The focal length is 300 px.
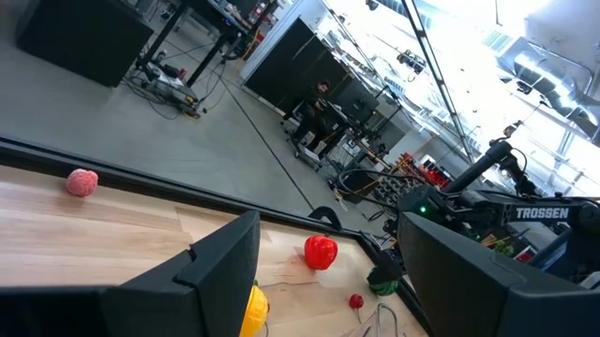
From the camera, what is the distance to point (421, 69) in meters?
4.397

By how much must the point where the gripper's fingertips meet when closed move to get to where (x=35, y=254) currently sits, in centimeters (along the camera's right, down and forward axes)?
(-21.5, 4.4, 12.1)

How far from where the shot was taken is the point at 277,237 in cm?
51.4

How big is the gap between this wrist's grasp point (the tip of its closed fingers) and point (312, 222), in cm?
54.5

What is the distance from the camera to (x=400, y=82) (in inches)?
178.96

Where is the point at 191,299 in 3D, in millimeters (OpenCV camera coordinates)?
(-20, 23, 55)

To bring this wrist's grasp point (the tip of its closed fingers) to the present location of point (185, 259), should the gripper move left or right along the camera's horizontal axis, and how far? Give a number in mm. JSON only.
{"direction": "left", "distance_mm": 37}

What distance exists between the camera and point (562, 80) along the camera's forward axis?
3041mm

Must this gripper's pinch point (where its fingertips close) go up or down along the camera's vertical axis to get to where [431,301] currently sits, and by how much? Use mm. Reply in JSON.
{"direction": "down", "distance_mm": 17}

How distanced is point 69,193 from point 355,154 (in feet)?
13.672

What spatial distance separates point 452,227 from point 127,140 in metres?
2.067

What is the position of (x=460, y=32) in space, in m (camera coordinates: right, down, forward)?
(1.895, -1.674, 3.603)

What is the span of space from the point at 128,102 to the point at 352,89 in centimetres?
289.5

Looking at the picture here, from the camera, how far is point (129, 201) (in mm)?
340

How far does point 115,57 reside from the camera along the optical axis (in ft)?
7.036

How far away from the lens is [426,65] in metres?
4.379

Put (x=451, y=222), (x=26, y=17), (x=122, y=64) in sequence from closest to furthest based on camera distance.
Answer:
(x=451, y=222)
(x=26, y=17)
(x=122, y=64)

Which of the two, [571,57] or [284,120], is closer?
[571,57]

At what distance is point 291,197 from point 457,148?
269.9cm

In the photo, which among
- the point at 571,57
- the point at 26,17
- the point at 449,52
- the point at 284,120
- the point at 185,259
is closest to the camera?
the point at 185,259

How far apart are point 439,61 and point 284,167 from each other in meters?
2.653

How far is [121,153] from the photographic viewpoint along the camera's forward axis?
185.4cm

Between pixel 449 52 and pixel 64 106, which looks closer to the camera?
pixel 64 106

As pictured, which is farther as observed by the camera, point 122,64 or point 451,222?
point 122,64

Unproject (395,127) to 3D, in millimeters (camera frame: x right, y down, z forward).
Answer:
(1382, -659, 4529)

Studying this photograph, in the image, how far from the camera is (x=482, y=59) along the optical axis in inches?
143.57

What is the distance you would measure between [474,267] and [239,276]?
57 millimetres
